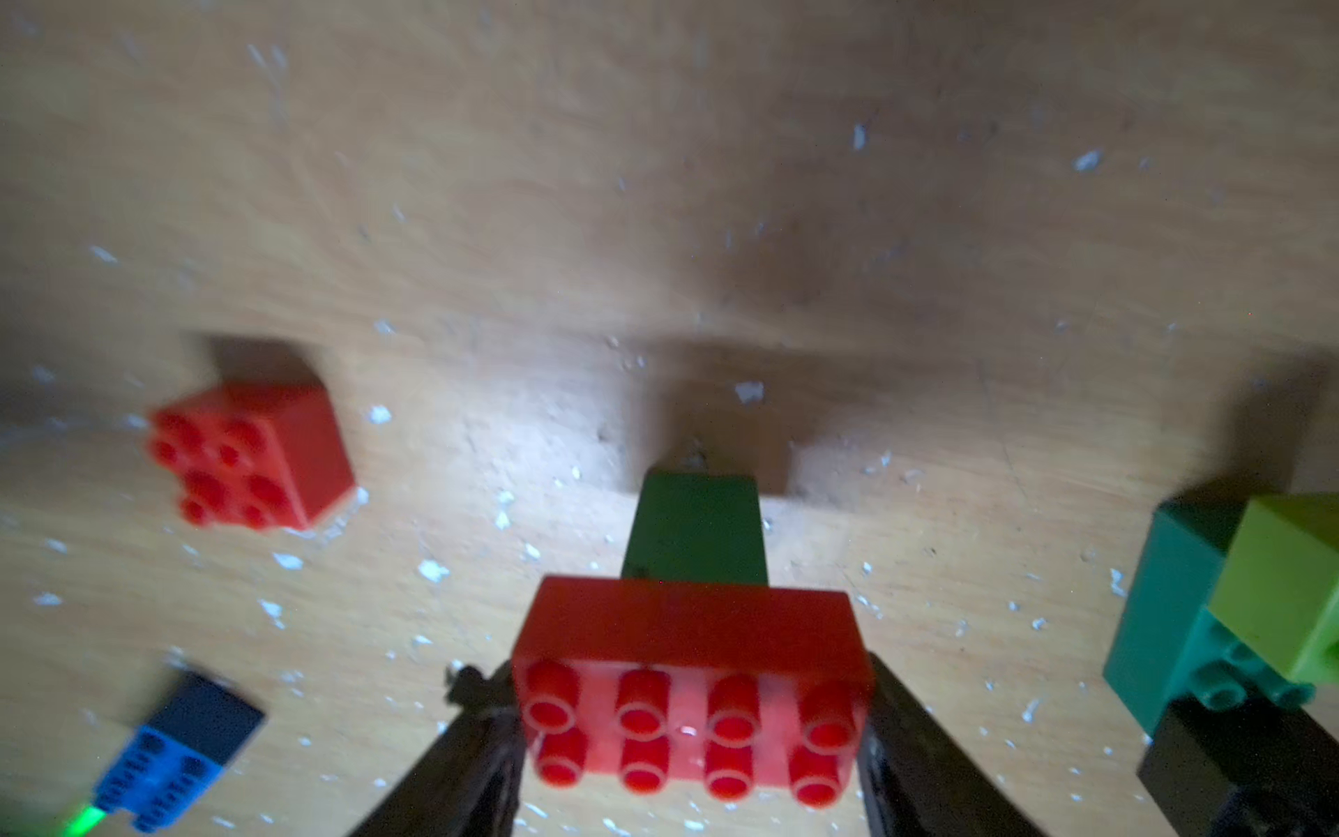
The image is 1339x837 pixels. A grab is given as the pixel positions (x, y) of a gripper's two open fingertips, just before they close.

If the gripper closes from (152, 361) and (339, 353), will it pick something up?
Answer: No

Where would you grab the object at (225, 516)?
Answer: [[238, 332], [310, 541]]

